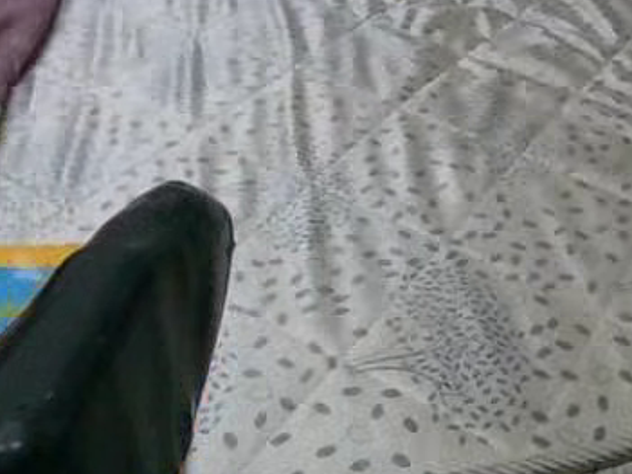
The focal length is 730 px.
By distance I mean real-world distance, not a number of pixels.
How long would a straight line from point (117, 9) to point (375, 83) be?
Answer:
Point (375, 83) lies at a distance from point (117, 9) of about 23.6 cm.
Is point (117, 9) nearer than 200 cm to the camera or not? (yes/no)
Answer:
yes
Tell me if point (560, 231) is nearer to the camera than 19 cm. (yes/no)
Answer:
no
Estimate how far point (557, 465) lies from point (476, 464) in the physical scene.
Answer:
Straight-line distance, point (476, 464) to point (557, 465): 3.7 cm.
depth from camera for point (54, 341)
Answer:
The depth at point (54, 341) is 6.7 cm.
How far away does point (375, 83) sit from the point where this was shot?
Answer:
The distance from the camera to point (375, 83) comes out to 54.2 cm.
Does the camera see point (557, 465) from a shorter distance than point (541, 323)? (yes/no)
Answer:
yes
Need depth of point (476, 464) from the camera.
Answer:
Measured from the camera, point (476, 464) is 32.3 cm away.
